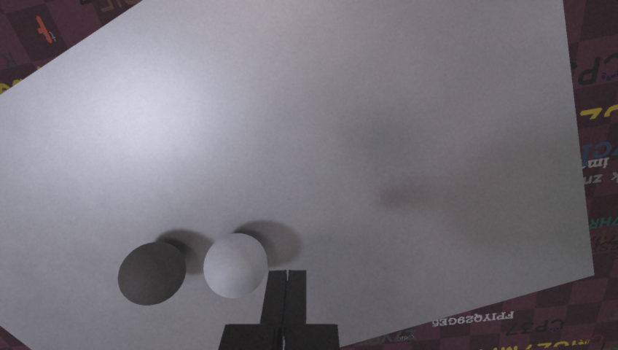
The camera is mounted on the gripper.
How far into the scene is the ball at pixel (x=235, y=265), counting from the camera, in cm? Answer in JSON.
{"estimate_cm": 16.6}
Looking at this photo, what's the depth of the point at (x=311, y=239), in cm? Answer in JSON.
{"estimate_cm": 19.9}
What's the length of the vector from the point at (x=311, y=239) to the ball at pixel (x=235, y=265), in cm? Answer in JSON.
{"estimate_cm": 5.6}
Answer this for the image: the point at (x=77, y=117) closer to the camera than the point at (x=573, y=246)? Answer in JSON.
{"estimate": true}
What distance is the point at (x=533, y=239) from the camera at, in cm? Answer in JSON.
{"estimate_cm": 19.3}
